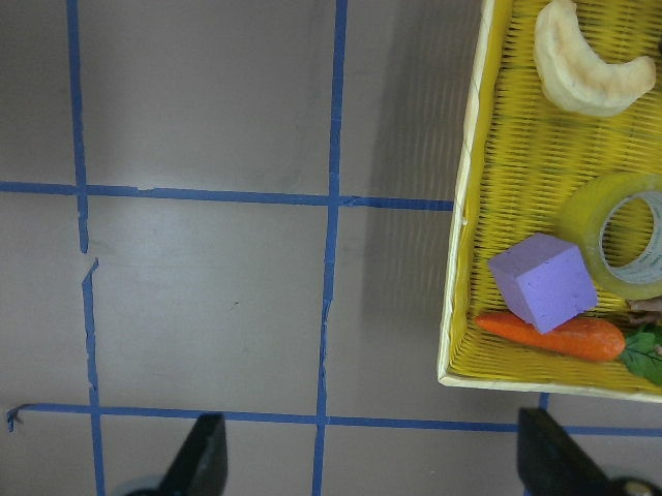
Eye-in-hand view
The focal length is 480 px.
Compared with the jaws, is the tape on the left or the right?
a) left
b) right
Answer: b) right
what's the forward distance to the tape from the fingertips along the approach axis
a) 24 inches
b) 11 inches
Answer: b) 11 inches
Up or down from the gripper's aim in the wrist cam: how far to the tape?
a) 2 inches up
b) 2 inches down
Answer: a) 2 inches up
